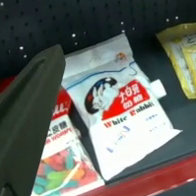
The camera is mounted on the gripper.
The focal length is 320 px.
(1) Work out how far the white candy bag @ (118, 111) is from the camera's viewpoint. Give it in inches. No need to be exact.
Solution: 20
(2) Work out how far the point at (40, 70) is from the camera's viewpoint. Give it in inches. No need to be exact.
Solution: 5
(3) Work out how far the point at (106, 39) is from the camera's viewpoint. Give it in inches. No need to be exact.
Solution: 26
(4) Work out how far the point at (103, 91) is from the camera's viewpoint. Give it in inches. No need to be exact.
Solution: 21
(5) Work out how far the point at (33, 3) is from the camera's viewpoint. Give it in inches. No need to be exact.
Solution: 23
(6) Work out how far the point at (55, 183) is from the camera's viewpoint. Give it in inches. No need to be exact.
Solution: 19
